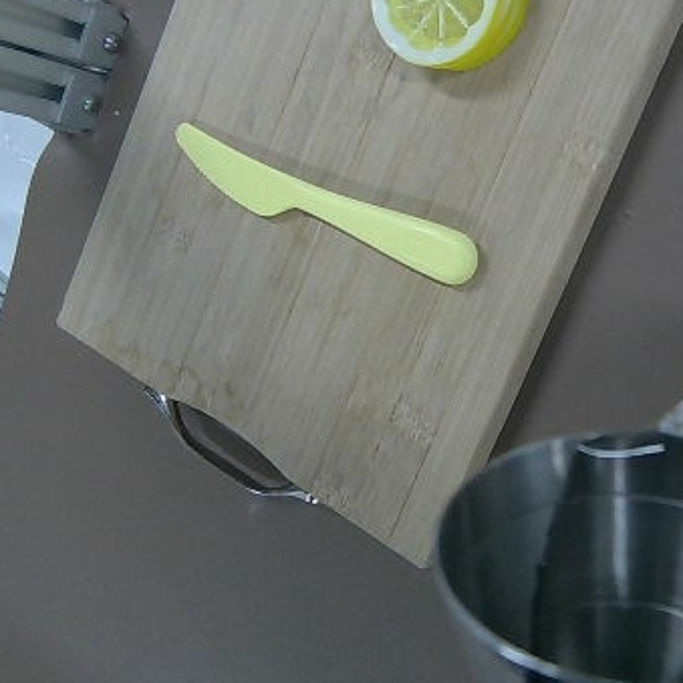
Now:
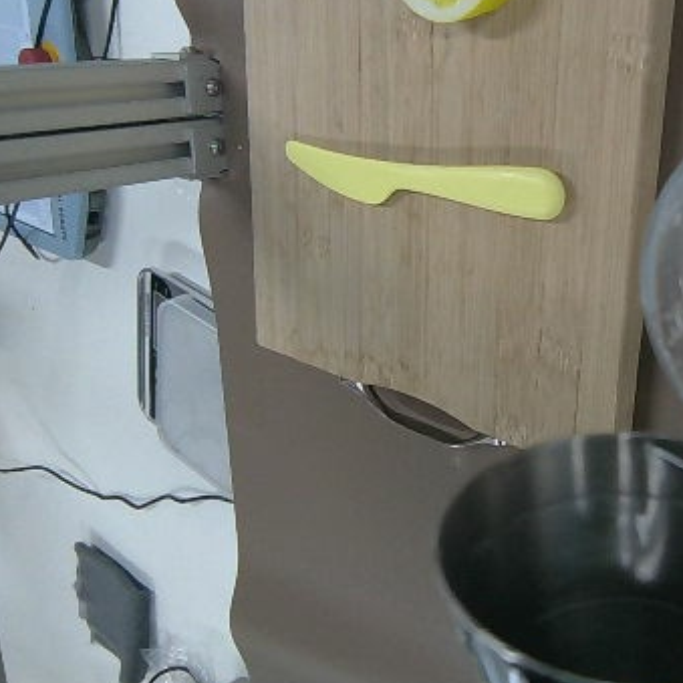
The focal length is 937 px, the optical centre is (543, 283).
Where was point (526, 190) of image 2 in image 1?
[437, 249]
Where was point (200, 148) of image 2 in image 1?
[73, 97]
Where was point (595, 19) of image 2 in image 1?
[561, 112]
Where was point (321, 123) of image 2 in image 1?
[229, 117]
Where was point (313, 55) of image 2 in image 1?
[246, 48]
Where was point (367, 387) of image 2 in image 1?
[172, 404]
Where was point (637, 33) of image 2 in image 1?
[599, 138]
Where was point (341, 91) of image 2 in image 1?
[265, 93]
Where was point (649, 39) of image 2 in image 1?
[608, 147]
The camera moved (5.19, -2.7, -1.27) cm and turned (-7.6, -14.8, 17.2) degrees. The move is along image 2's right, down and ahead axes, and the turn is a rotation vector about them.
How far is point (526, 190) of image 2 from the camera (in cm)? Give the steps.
In image 1: (437, 249)
Lens distortion: small
With the camera's turn undone = (437, 249) rotated by (7.6, 14.8, -17.2) degrees = (653, 121)
Disparity in x = 653 - 526 = 127 px
Pixels from centre = 653 - 543 = 110 px
Depth = (focal length · move right - pixels from centre · move ahead) / disparity = (937 · 5.19 - 110 · (-1.27)) / 127 = (4863.03 - (-139.7)) / 127 = 5002.73 / 127 = 39.4 cm
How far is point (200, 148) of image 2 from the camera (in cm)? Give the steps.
In image 1: (73, 97)
Lens distortion: small
With the camera's turn undone = (73, 97) rotated by (7.6, 14.8, -17.2) degrees = (288, 94)
Disparity in x = 288 - 200 = 88 px
Pixels from centre = 288 - 543 = -255 px
Depth = (focal length · move right - pixels from centre · move ahead) / disparity = (937 · 5.19 - (-255) · (-1.27)) / 88 = (4863.03 - 323.85) / 88 = 4539.18 / 88 = 51.6 cm
